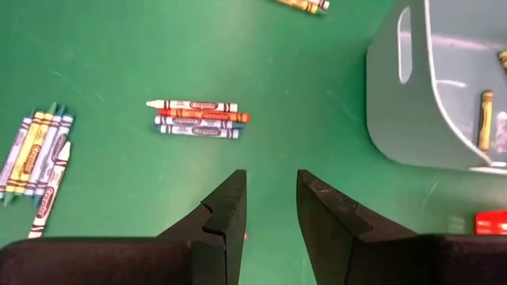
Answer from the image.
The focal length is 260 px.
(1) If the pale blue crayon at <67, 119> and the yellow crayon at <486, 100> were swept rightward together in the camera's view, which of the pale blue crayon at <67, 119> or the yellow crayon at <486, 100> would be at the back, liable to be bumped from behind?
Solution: The pale blue crayon.
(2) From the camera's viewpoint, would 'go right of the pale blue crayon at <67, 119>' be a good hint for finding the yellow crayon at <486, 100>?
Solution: Yes.
